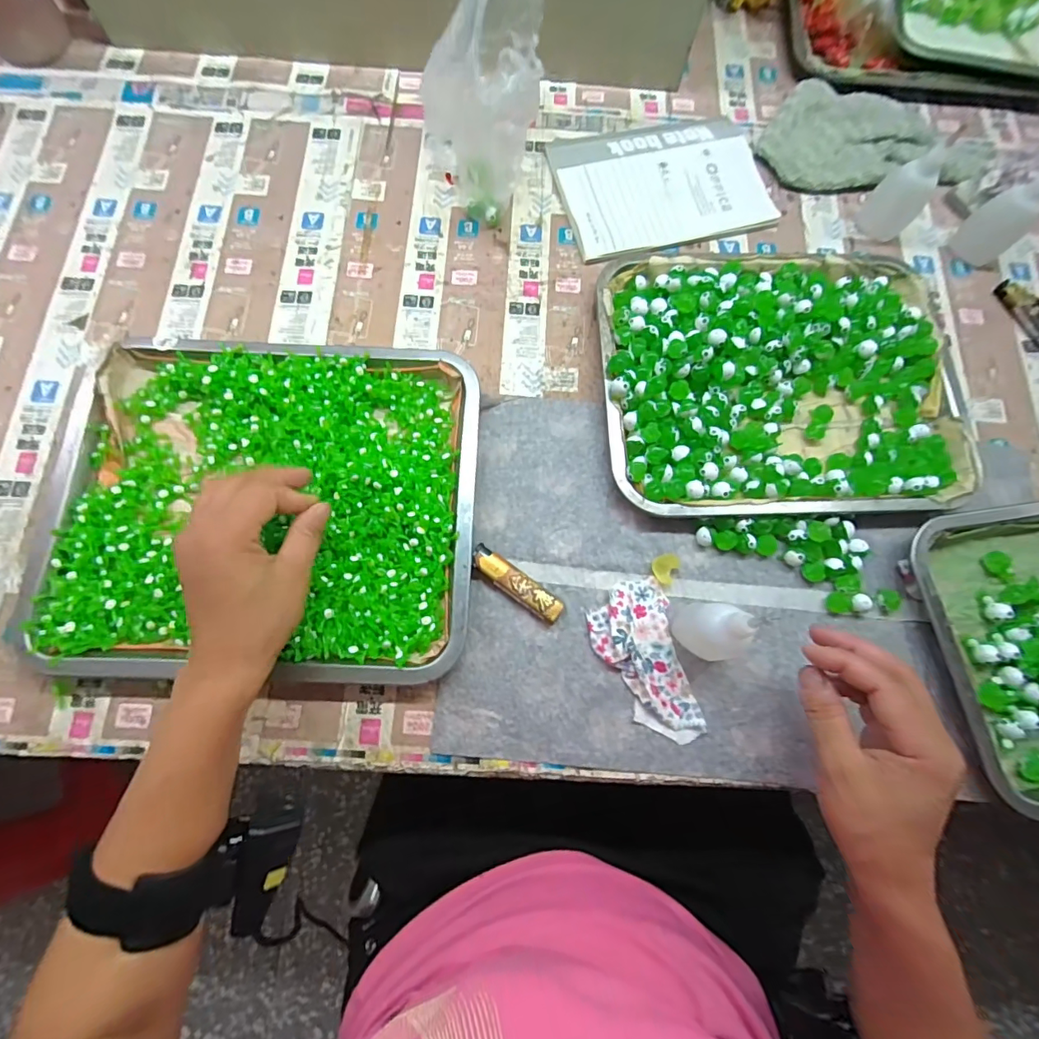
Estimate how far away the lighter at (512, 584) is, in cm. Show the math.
Endpoints: (472, 553), (560, 616)
True size ≈ 8.2 cm
Apparent size = √((560 − 472)² + (616 − 553)²) = 108 px
Focal length ≈ 490 px
Distance = focal length × true size / apparent size = 490 × 8.2 / 108 = 37.2 cm
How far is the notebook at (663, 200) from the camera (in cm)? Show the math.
Endpoints: (563, 209), (758, 169)
True size ≈ 19.6 cm
Apparent size = √((758 − 563)² + (209 − 169)²) = 199 px
Distance = focal length × true size / apparent size = 490 × 19.6 / 199 = 48.3 cm
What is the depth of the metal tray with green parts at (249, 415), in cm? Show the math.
Endpoints: (38, 515), (474, 515)
True size ≈ 33.0 cm
Apparent size = 474 − 38 = 436 px
Distance = focal length × true size / apparent size = 490 × 33.0 / 436 = 37.1 cm
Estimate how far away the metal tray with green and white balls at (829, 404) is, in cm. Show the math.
Endpoints: (603, 391), (962, 391)
True size ≈ 30.7 cm
Apparent size = 962 − 603 = 359 px
Distance = focal length × true size / apparent size = 490 × 30.7 / 359 = 41.9 cm
